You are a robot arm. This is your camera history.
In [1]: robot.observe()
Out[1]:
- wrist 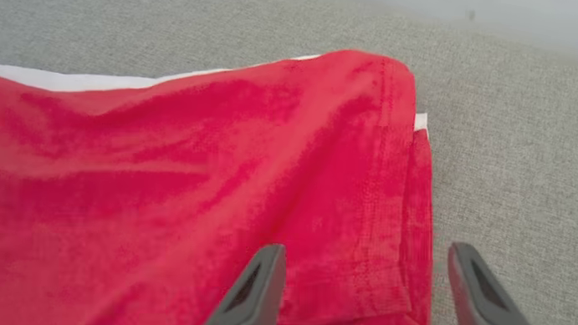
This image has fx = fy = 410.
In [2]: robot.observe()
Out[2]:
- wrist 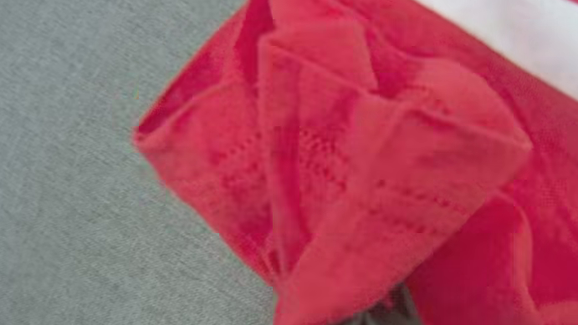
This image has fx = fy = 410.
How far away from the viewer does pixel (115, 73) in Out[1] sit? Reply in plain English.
Pixel (115, 73) in Out[1] sits about 254 mm away.
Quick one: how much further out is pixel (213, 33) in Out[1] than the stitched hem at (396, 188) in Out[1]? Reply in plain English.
Pixel (213, 33) in Out[1] sits 105 mm further back.
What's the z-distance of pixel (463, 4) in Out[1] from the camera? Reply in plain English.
It's 368 mm away.
